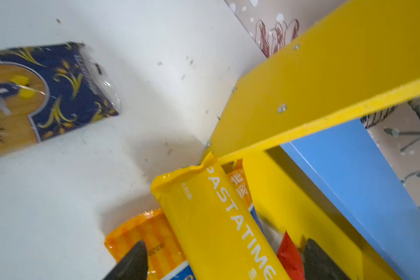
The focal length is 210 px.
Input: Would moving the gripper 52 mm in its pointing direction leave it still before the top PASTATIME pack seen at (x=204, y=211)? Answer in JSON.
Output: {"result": true}
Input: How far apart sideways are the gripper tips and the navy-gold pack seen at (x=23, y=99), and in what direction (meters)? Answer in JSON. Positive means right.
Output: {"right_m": -0.163}
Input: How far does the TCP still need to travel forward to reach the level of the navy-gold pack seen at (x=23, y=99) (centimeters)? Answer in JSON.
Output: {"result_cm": 10.5}
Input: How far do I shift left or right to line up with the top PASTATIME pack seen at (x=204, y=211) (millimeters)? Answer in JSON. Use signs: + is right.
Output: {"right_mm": -17}
